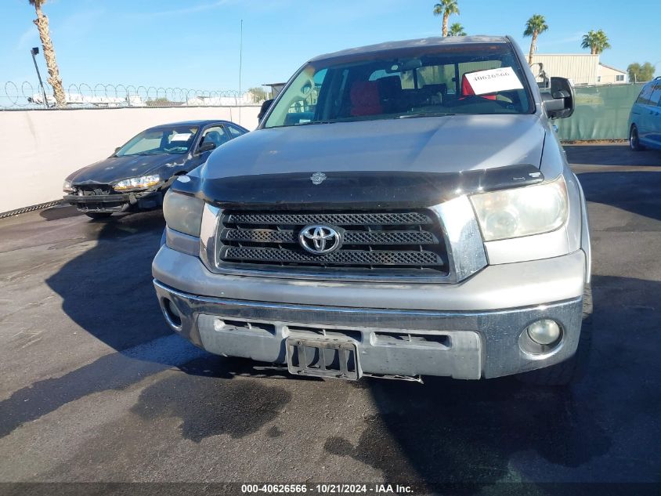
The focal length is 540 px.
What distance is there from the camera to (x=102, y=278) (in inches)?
232

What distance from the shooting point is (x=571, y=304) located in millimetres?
2236

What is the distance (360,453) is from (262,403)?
0.73m

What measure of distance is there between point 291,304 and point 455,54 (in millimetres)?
2469

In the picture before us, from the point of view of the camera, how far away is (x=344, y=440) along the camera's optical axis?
2717mm

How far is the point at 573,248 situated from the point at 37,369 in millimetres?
3555

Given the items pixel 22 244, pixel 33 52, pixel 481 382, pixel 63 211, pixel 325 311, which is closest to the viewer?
pixel 325 311

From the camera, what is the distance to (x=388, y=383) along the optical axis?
323 cm

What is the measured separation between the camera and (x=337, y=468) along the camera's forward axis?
8.23 feet

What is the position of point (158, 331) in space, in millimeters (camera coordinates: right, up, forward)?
(-1378, -671, 4317)

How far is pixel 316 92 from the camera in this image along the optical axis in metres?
4.23

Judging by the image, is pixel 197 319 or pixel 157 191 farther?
pixel 157 191

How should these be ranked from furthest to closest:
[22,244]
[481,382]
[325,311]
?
[22,244], [481,382], [325,311]

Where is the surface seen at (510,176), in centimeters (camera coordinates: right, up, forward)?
(76, 30, 228)

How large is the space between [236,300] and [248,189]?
1.74 feet

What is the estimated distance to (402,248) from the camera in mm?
2385

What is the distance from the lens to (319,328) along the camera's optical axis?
2459 mm

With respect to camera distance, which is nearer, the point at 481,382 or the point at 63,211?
the point at 481,382

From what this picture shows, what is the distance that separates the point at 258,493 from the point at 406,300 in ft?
3.55

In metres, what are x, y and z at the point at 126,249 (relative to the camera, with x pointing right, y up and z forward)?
(-2.73, -0.02, 7.20)

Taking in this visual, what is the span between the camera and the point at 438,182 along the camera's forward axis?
2.26 m

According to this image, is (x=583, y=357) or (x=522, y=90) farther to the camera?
(x=522, y=90)

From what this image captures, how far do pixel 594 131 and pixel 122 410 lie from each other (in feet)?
65.5
